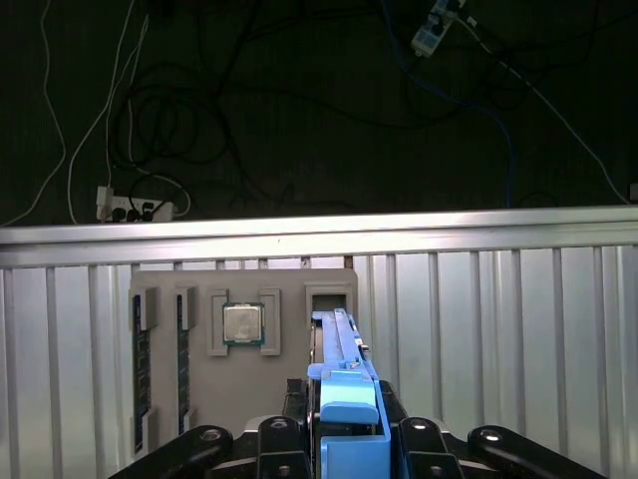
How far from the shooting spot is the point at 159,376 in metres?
0.357

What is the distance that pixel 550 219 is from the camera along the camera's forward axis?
37.0 cm

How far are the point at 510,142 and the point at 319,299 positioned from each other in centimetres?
111.0

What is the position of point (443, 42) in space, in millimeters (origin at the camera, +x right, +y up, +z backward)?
(382, 623, -1204)

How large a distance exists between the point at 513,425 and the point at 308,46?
114.6 cm

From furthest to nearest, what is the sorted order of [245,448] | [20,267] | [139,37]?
[139,37] > [20,267] > [245,448]

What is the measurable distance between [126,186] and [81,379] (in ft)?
3.126

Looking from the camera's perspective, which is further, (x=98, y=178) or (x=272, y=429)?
(x=98, y=178)

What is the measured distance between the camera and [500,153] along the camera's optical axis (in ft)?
3.978

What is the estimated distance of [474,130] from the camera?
1.210 meters

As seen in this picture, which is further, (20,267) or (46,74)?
(46,74)

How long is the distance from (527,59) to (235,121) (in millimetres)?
922

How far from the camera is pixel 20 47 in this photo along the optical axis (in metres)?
1.192

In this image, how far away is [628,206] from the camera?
372 millimetres

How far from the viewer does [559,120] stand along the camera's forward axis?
47.88 inches

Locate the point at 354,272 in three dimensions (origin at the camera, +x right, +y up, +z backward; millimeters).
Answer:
(33, -26, -366)

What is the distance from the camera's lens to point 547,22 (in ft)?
3.964
